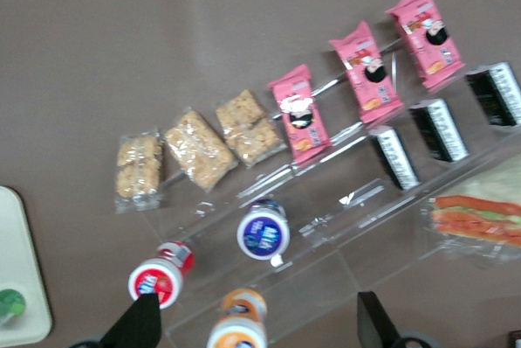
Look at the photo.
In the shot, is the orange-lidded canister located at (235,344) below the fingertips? yes
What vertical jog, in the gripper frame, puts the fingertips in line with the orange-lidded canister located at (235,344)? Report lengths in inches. down: 4.8
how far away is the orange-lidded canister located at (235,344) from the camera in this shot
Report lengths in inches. 12.4
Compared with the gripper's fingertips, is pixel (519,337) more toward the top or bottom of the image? bottom
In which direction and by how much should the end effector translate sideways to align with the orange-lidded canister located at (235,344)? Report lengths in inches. left: 1.4
